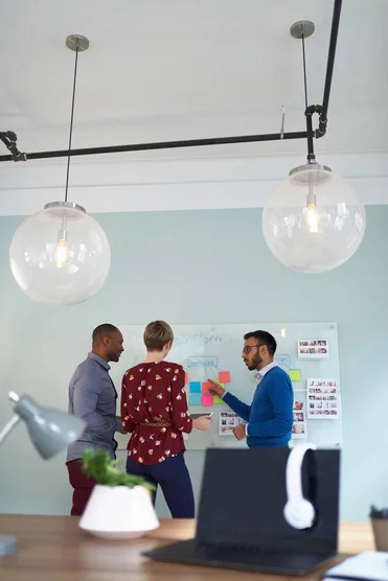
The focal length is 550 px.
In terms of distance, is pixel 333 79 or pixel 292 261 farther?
pixel 333 79

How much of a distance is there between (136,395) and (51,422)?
1886mm

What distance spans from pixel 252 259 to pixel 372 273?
0.84 meters

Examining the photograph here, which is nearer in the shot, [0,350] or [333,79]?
[333,79]

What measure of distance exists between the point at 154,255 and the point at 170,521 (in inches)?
104

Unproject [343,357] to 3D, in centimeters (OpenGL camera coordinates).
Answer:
(101, -46, -372)

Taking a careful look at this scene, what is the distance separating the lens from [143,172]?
4.13m

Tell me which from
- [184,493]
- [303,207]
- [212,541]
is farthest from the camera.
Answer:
[184,493]

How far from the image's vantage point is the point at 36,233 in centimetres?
213

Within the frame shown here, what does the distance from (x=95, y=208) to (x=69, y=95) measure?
40.7 inches

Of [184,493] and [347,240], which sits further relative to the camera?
[184,493]

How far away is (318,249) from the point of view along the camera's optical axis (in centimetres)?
195

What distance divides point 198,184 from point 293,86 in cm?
113

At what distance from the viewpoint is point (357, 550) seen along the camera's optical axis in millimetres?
1188

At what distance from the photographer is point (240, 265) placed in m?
3.93

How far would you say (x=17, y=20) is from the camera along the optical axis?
8.67 feet

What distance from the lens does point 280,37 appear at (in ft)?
9.06

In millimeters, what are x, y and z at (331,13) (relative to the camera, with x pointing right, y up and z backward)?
(653, 1325, -2600)

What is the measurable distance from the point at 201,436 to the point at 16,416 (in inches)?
108

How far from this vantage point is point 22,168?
4.23m

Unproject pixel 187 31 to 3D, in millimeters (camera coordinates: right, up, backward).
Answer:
(-31, 1292, -2714)

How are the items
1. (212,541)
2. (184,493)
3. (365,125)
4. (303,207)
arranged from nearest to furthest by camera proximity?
(212,541) → (303,207) → (184,493) → (365,125)

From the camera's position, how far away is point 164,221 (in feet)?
13.3
